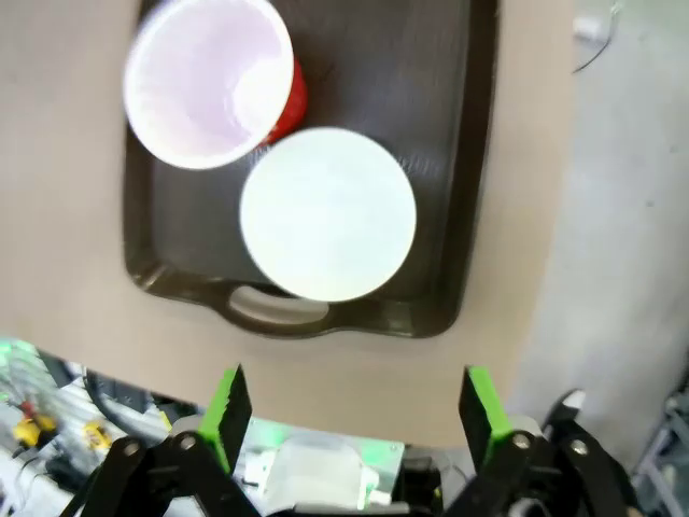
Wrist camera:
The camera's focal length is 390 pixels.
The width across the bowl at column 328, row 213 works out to 0.115 m.
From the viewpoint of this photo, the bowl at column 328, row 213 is 0.252 m away.
